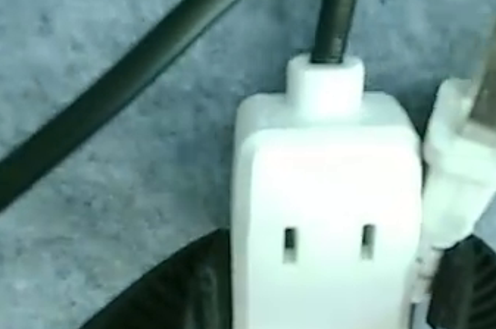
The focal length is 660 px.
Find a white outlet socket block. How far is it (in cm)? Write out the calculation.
Position in the image: (326, 162)
Opposite edges: (233, 222), (420, 227)
Span in pixels = √((420 - 233)² + (227 - 222)²) = 187 px
True span ≈ 2.9 cm
Depth = focal length · true span / span in pixels = 660 · 2.9 / 187 = 10.2 cm
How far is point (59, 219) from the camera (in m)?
0.123
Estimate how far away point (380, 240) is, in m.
0.105
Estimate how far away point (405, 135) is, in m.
0.099
